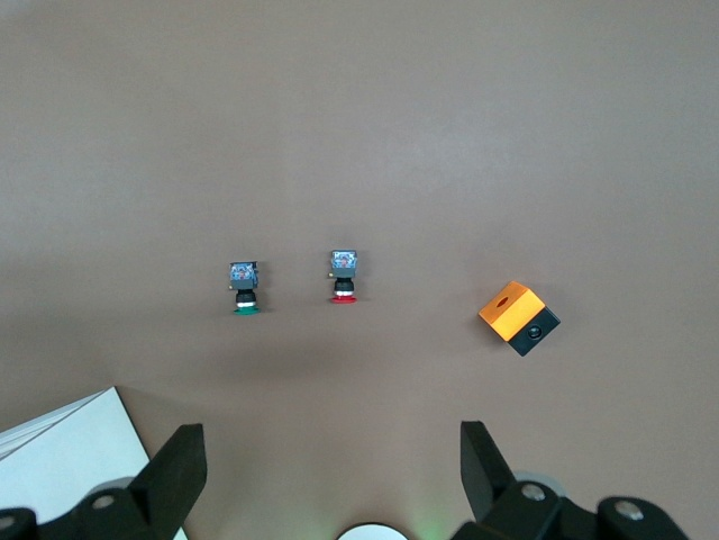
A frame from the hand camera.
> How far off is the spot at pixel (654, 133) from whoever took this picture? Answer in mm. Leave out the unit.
613
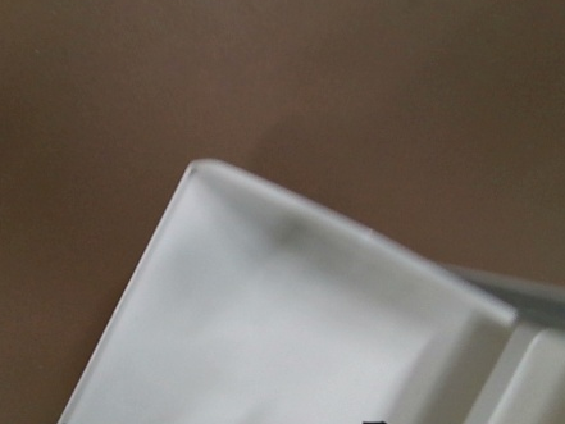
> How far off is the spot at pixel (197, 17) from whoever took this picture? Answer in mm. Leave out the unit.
378
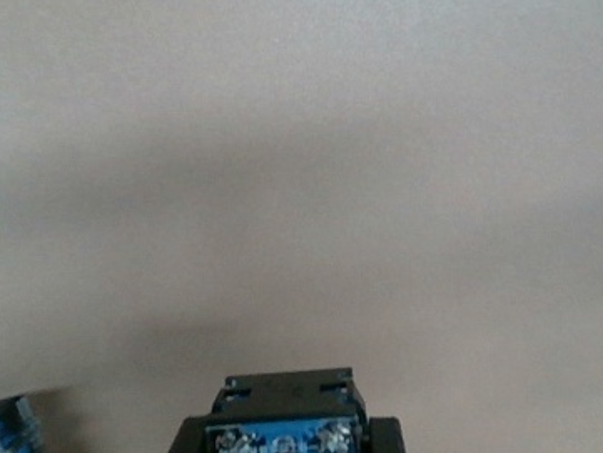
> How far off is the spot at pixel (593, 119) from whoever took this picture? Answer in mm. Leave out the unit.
241
